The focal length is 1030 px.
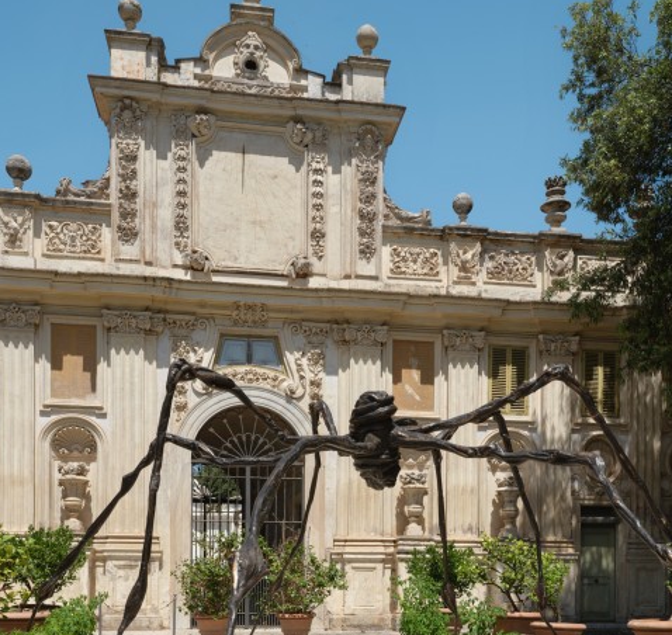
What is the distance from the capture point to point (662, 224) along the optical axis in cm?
1718

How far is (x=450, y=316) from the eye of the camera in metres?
19.6

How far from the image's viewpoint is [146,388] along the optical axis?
60.5ft

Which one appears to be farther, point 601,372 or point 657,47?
point 601,372

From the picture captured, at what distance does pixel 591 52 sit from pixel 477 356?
233 inches

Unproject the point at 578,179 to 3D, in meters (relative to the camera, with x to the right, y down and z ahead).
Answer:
(4.27, -2.44, 18.05)

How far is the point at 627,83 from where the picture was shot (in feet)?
57.2

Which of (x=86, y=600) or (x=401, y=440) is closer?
(x=401, y=440)

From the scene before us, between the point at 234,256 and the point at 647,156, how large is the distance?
7.57 meters

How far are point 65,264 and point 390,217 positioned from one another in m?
6.14

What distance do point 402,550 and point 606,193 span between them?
7.31m

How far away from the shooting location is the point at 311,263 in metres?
19.3

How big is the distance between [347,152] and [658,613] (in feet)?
35.3

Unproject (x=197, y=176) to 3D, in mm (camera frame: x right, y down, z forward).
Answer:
(-2578, -2631, 19331)

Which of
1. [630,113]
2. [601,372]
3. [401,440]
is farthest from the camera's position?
[601,372]

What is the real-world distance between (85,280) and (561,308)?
29.4 ft

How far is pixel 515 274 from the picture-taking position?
20.3 m

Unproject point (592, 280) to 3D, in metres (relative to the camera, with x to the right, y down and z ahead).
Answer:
(4.71, -0.68, 18.77)

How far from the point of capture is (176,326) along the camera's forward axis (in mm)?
18749

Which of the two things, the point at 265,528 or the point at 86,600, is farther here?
the point at 265,528

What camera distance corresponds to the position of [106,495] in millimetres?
18046

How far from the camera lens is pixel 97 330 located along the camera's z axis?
18584 mm

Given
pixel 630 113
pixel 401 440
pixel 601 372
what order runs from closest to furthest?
1. pixel 401 440
2. pixel 630 113
3. pixel 601 372
